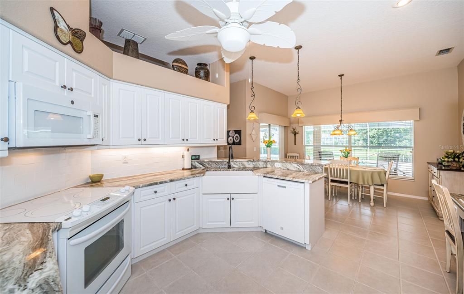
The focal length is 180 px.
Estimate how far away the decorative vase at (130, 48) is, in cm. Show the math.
Opposite edges: (131, 39), (131, 56)
Real size: about 24.0 cm
Size in the image = 56 - 39 = 17 px
Distance = focal length * real size / size in the image = 180 * 24.0 / 17 = 254.1 cm
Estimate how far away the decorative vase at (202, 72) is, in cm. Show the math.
Opposite edges: (202, 62), (202, 79)
Real size: about 30.8 cm
Size in the image = 79 - 62 = 17 px
Distance = focal length * real size / size in the image = 180 * 30.8 / 17 = 326.1 cm
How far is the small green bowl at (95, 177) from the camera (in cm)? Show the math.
Opposite edges: (88, 177), (103, 175)
Real size: about 18.7 cm
Size in the image = sqrt((103 - 88)^2 + (177 - 175)^2) = 15 px
Distance = focal length * real size / size in the image = 180 * 18.7 / 15 = 224.4 cm
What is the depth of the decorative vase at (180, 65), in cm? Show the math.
Opposite edges: (171, 66), (187, 66)
Real size: about 26.5 cm
Size in the image = 187 - 171 = 16 px
Distance = focal length * real size / size in the image = 180 * 26.5 / 16 = 298.1 cm
